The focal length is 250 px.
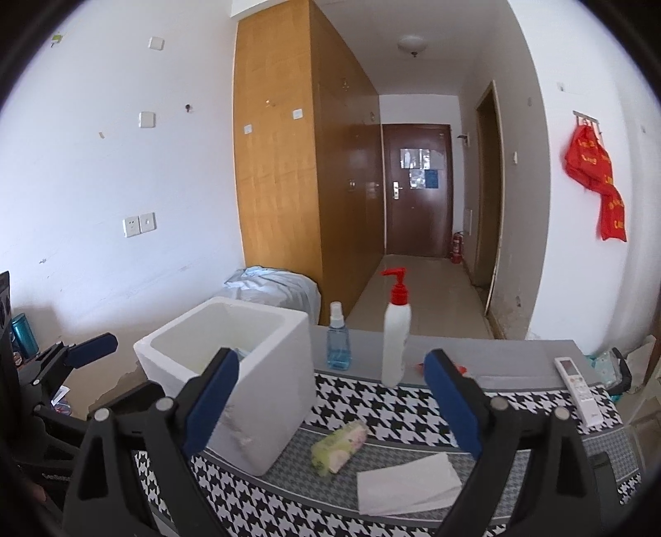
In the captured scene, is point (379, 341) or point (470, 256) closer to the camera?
point (379, 341)

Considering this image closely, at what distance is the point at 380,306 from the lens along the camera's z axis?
2.293 m

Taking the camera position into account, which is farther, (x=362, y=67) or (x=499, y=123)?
(x=362, y=67)

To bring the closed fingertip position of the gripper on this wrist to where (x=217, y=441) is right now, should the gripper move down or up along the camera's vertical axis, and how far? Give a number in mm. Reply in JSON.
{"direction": "down", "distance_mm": 149}

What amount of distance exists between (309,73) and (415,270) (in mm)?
2615

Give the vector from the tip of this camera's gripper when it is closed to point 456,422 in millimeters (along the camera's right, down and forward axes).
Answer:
(44, 14, -57)

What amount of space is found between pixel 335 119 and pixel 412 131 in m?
2.205

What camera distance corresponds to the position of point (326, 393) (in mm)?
392

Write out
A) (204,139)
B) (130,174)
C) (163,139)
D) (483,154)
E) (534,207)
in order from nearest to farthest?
(130,174) → (163,139) → (534,207) → (204,139) → (483,154)

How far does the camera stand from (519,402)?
29.7 cm

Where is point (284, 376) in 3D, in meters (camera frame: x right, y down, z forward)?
(-0.054, 0.110, 0.275)

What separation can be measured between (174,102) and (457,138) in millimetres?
3503

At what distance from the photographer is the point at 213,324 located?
36.5 centimetres

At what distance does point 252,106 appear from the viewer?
127.6cm

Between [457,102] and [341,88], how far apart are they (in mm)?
2362

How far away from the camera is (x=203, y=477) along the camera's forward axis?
0.225m

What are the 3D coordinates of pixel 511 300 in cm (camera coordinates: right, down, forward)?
(122.6, 12.9, 140.3)

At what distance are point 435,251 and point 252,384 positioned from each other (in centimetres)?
380.5

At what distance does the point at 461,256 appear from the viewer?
3.285 metres

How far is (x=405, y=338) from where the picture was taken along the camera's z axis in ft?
1.190

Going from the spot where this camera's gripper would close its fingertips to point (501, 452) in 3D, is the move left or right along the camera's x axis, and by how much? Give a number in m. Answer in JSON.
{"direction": "right", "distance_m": 0.046}

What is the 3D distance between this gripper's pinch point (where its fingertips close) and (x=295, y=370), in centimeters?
19.3

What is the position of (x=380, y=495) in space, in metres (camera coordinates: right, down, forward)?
(0.055, 0.238, 0.202)

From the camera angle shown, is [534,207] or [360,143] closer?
[534,207]

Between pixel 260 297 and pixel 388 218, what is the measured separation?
2842 mm

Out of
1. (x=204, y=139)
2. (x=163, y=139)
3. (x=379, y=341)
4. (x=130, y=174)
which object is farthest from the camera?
(x=204, y=139)

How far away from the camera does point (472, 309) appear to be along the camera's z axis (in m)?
2.081
